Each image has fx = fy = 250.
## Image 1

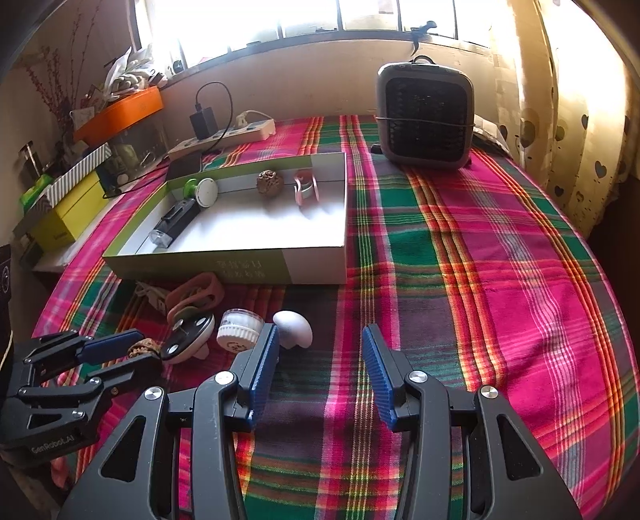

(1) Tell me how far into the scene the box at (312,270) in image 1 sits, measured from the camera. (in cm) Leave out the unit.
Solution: 16.0
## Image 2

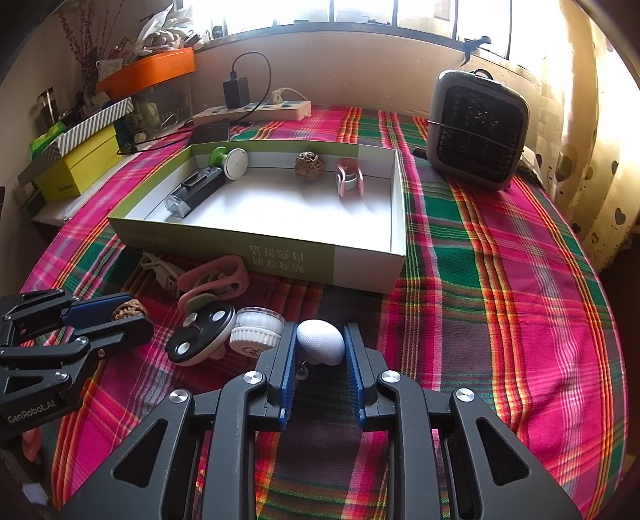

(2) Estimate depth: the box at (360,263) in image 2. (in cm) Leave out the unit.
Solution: 13.3
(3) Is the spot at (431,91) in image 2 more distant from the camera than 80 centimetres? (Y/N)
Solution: N
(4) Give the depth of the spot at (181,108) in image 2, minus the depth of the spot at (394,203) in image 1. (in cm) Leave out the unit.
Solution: 25.2
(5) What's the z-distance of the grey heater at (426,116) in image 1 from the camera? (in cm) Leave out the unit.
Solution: 21.8
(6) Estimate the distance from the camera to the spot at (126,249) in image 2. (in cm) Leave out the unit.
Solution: 18.4
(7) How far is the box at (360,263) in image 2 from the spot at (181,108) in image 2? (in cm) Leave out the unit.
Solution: 67.5
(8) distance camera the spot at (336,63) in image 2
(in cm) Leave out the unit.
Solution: 41.7
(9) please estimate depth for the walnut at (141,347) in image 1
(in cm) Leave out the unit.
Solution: 13.1
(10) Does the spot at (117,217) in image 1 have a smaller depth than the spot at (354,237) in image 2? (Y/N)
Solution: N
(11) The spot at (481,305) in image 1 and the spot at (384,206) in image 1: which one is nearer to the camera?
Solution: spot at (481,305) in image 1
